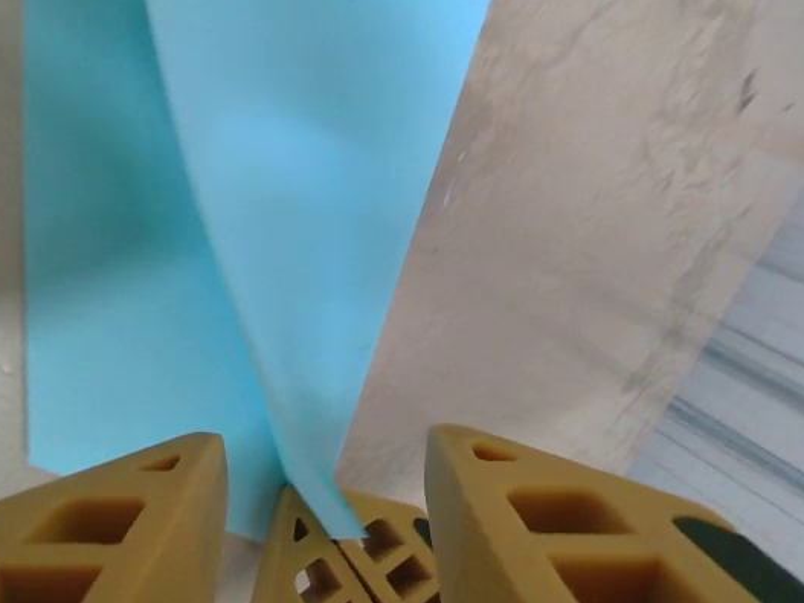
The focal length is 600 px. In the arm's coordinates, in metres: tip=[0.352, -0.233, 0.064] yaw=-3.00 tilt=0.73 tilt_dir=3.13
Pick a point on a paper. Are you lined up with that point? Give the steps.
Paper: pixel (241, 90)
Where the gripper would land if it went straight down: (171, 309)
Gap right in the image ≈ 0.019 m
Gap up in the image ≈ 0.044 m
Image right, in the arm's axes = (cos(yaw), sin(yaw)) = (cos(-3.00), sin(-3.00)) = (-0.990, -0.141)
Image up, in the arm's axes = (-sin(yaw), cos(yaw)) = (0.141, -0.990)
Move = gap right × image right + gap up × image up = 0.019 × (-0.990, -0.141) + 0.044 × (0.141, -0.990) = (-0.013, -0.046) m
Target = tip + move = (0.352, -0.233) + (-0.013, -0.046) = (0.339, -0.279) m
Length of the move = √((-0.013)² + (-0.046)²) = 0.048 m
Lined up (within 0.02 m)? 0.048 ≥ 0.02, so no
